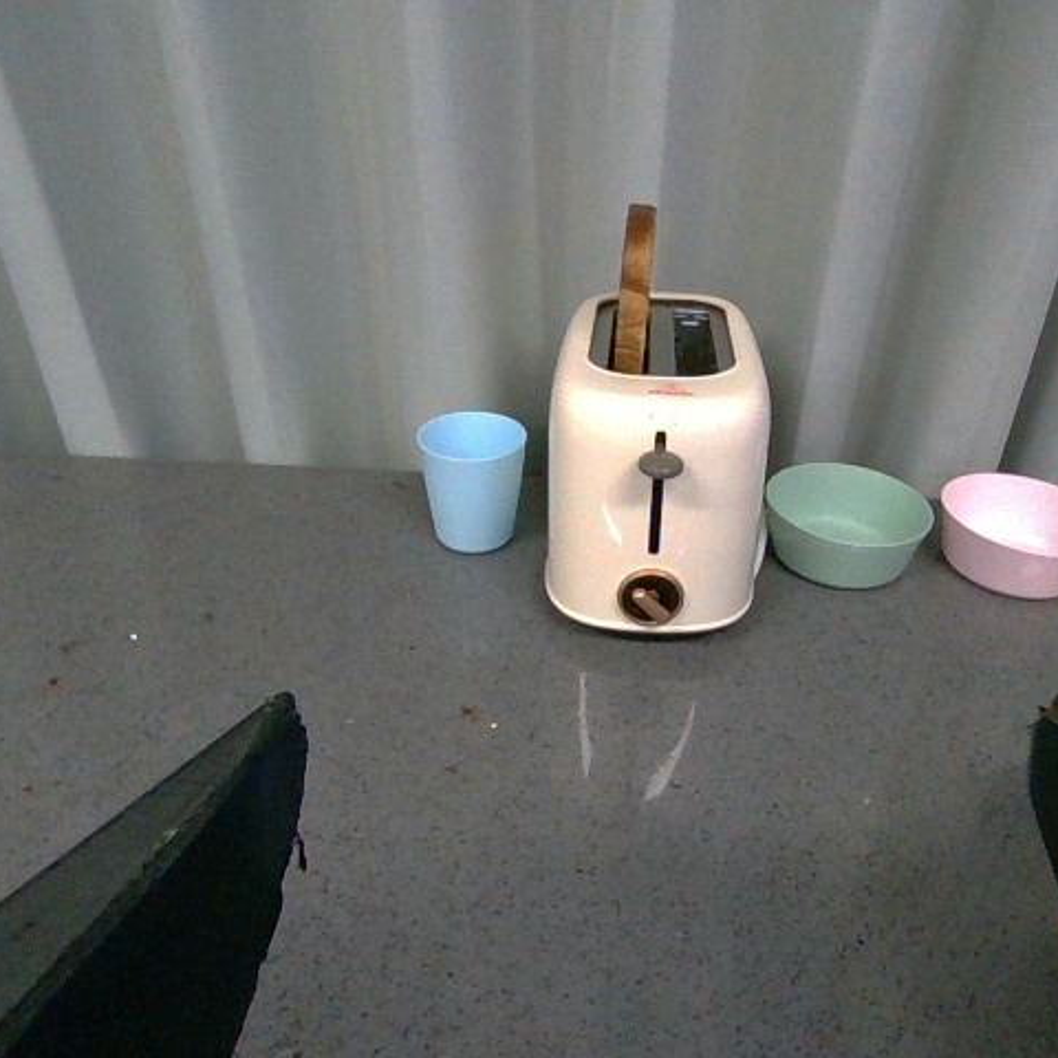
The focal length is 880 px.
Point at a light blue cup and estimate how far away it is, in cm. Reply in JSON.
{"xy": [470, 474], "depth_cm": 60.2}
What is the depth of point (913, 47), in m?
0.555
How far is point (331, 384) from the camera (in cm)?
73.9
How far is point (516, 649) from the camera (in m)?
0.554
